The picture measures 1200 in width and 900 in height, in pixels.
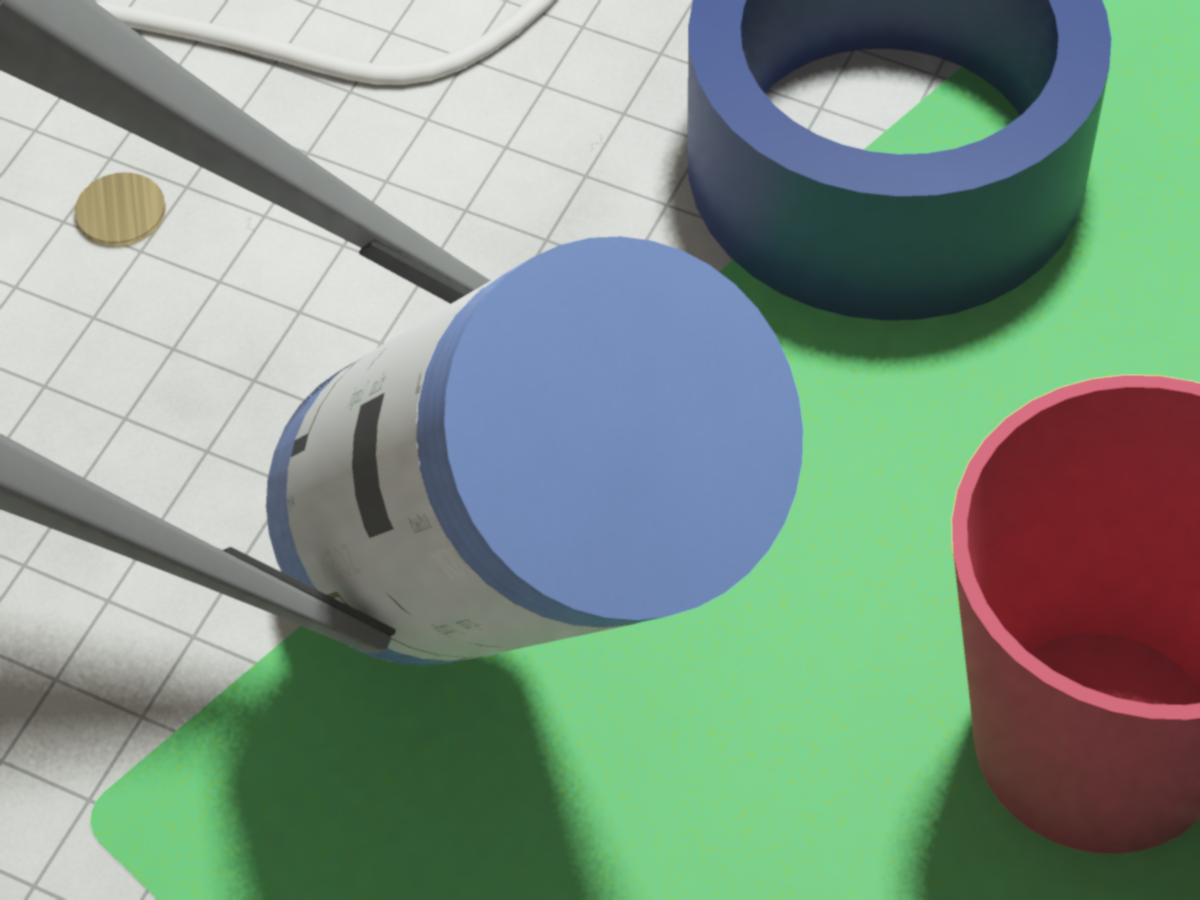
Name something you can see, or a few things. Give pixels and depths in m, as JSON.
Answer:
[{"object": "bottle", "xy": [545, 456], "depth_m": 0.460}]

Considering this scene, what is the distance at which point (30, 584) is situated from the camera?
0.64 meters

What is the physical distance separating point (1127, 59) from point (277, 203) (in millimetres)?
272

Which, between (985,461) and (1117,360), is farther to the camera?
(1117,360)

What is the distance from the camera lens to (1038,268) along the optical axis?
67.7 centimetres

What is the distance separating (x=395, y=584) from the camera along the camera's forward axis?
1.656ft

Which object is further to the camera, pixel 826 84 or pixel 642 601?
pixel 826 84

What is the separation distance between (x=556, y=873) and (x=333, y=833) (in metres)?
0.05

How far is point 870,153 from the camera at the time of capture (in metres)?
0.64

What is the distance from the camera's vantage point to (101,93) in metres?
0.52

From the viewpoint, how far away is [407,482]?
18.70 inches

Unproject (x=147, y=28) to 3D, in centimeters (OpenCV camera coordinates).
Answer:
(-12.0, -11.1, 72.7)

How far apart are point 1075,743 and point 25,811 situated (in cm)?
22.9

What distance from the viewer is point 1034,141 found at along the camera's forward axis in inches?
25.16

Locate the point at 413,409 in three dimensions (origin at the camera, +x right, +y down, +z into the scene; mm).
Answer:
(-32, -7, 471)

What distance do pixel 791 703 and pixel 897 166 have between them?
0.13 metres

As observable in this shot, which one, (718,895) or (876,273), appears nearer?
(718,895)

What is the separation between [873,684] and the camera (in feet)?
2.02
